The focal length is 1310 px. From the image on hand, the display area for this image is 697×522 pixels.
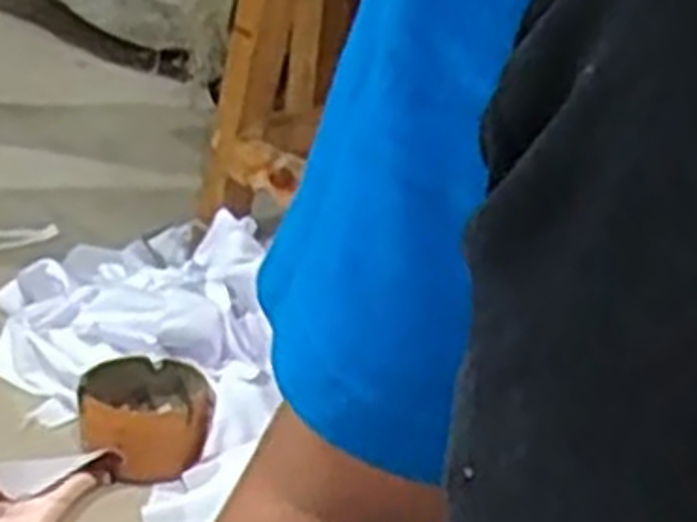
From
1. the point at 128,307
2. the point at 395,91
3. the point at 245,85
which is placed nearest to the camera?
the point at 395,91

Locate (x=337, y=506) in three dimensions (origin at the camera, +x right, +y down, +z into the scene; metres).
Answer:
(-0.003, 0.069, 0.368)

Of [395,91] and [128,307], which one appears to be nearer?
[395,91]

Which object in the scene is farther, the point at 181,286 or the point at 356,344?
the point at 181,286

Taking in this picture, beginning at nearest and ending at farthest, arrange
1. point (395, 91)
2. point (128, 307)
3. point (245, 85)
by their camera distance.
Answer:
point (395, 91), point (128, 307), point (245, 85)

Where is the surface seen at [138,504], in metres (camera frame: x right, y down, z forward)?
(-0.129, 0.148, 0.791)

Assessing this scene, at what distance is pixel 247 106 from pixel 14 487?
15.46 inches

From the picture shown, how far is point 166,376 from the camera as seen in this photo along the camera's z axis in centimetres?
86.2

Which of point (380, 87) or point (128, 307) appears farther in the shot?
point (128, 307)

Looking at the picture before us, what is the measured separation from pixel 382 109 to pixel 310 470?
11.5 centimetres

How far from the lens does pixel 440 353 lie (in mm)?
320

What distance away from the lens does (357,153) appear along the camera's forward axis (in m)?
0.329

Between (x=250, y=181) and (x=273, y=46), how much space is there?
0.106m

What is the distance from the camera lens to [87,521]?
763mm

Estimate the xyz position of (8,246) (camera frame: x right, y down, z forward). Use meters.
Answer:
(-0.288, -0.011, 1.117)

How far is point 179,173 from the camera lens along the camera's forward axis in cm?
135.5

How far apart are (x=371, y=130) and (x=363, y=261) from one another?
33 millimetres

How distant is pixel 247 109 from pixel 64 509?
0.405 m

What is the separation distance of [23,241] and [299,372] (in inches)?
32.61

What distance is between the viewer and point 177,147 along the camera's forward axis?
140.1 cm

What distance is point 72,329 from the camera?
3.033ft

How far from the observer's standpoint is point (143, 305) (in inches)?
35.93

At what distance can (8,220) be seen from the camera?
1174 mm
